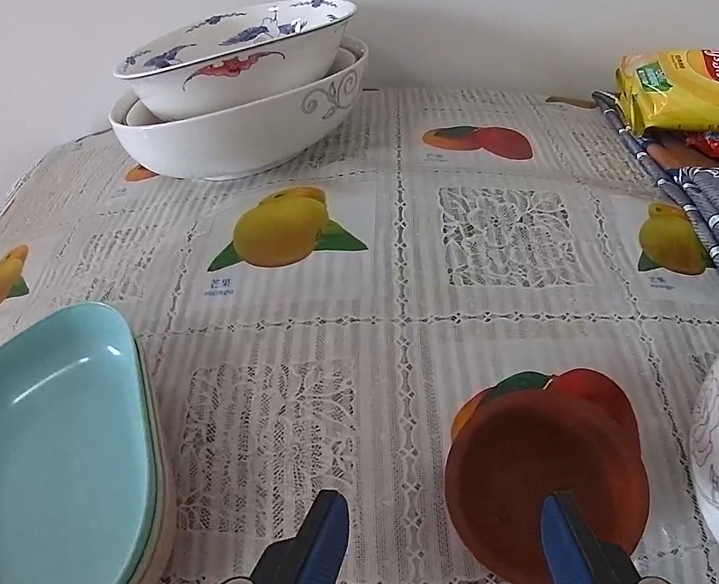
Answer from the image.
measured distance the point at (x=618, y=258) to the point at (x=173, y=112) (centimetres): 29.1
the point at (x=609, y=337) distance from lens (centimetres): 20.0
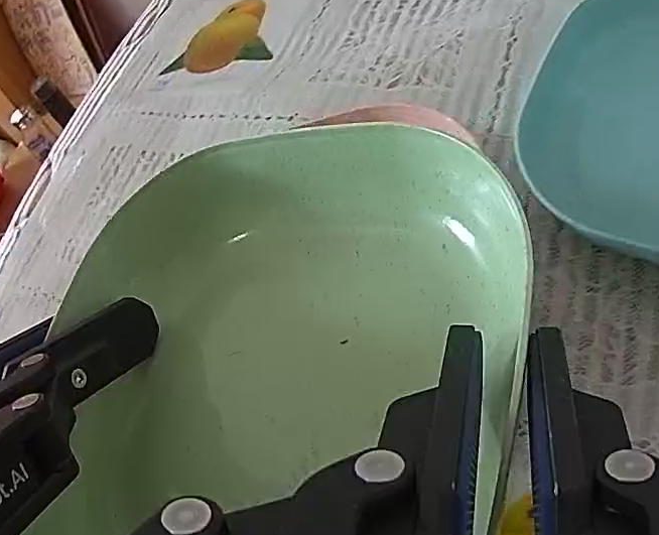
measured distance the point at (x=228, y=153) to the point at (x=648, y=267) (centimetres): 14.5
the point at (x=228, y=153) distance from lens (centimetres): 18.6
